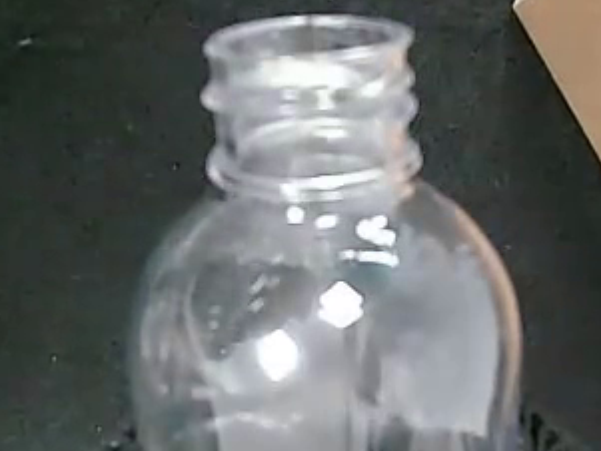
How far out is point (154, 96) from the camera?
0.218m

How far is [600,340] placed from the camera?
0.757 feet

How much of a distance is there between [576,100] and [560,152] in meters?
0.014

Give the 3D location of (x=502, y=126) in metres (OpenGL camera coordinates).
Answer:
(0.051, 0.025, -0.227)

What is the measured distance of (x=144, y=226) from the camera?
21.8cm

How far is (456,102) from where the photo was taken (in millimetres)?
225

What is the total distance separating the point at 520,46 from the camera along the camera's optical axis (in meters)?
0.227

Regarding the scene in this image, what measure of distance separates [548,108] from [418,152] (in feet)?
0.119

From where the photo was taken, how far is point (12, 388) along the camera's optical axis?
0.215 metres

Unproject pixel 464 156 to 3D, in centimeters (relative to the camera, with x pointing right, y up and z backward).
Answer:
(4.1, 1.7, -22.6)

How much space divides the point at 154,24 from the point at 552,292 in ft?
0.384

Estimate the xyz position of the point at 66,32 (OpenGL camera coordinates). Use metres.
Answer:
(-0.052, 0.043, -0.215)

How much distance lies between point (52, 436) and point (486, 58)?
0.455ft

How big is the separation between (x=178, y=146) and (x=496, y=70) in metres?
0.080

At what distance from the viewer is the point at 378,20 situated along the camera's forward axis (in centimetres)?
22.3

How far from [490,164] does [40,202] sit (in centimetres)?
10.8

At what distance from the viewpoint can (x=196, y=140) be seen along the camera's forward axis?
21.9 cm

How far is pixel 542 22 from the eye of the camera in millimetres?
214
